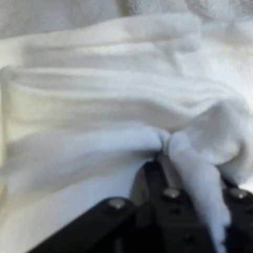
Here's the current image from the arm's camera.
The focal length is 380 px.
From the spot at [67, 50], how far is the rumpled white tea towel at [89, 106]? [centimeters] The spot at [67, 50] and the rumpled white tea towel at [89, 106] sit about 3.0 cm from each other.
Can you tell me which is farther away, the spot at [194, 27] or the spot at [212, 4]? Looking at the spot at [194, 27] and the spot at [212, 4], the one further back is the spot at [212, 4].
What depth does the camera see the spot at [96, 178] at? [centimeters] The distance from the camera to the spot at [96, 178] comes out to 15.0 cm.
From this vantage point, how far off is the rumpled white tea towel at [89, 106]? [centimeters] The rumpled white tea towel at [89, 106] lies at roughly 15.9 cm from the camera.
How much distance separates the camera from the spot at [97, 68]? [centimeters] The distance between the lens and the spot at [97, 68] is 16.5 cm.
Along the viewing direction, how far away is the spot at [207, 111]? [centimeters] The spot at [207, 111] is at a depth of 15.6 cm.
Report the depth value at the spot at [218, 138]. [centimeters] The spot at [218, 138] has a depth from the camera of 14.7 cm.
